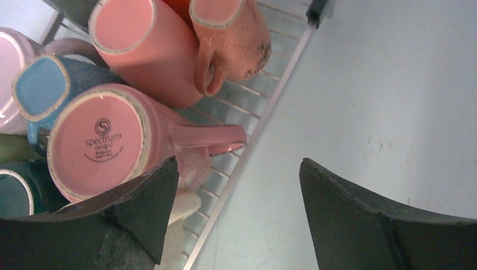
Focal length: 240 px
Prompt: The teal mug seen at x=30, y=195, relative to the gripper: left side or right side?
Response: Left

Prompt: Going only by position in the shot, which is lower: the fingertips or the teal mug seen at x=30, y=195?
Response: The teal mug seen at x=30, y=195

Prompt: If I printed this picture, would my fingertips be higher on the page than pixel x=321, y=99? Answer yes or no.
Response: No

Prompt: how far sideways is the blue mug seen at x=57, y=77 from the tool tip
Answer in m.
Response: Left 0.141 m

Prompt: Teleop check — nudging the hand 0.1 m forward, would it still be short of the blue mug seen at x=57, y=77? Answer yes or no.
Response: No

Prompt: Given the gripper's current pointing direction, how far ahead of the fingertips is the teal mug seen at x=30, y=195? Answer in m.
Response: Approximately 0.005 m

